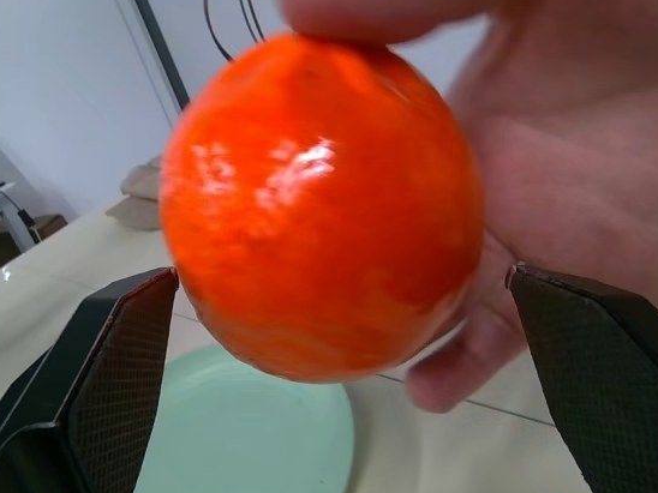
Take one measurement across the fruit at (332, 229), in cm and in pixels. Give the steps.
Real span: about 6.9 cm
Endpoints: (244, 53), (399, 363)
Apparent span = sqrt((399 - 244)^2 + (363 - 53)^2) = 347 px
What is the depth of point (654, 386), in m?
0.06
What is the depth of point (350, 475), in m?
0.25
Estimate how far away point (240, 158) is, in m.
0.08
